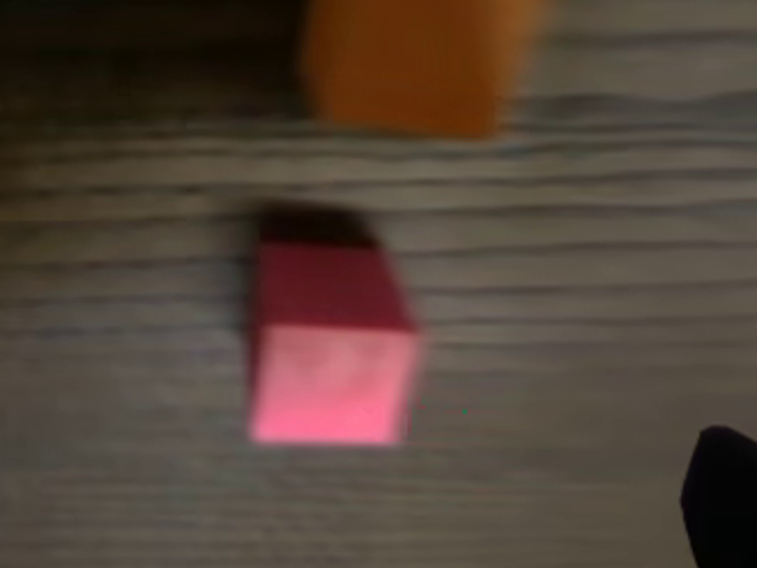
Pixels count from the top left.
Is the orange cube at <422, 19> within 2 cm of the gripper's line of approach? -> no
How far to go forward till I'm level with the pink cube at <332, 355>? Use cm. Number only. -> 3
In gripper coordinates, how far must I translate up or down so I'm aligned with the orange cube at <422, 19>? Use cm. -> 5 up
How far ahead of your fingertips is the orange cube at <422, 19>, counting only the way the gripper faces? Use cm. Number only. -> 3
